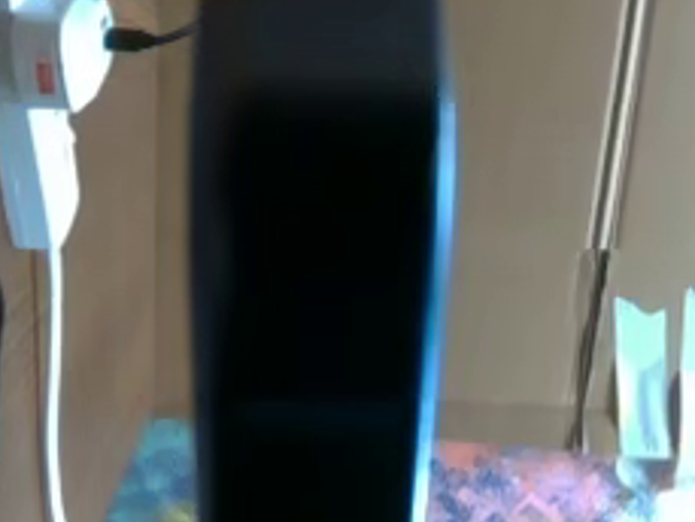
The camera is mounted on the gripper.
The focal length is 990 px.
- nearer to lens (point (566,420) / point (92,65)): point (92,65)
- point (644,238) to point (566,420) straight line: 20.9 centimeters
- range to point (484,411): 103.9 centimeters
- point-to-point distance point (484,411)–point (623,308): 17.7 centimeters
